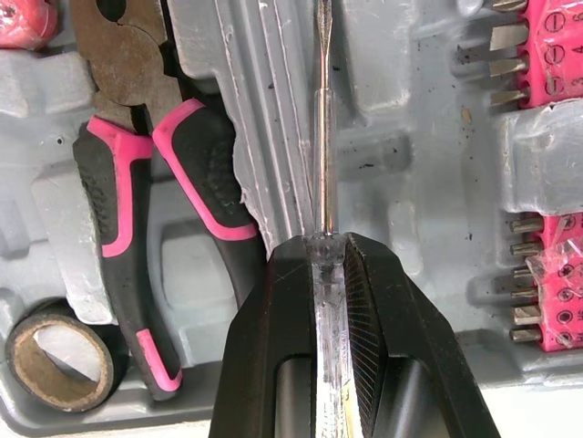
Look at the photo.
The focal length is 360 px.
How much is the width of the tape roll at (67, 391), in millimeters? 43 millimeters
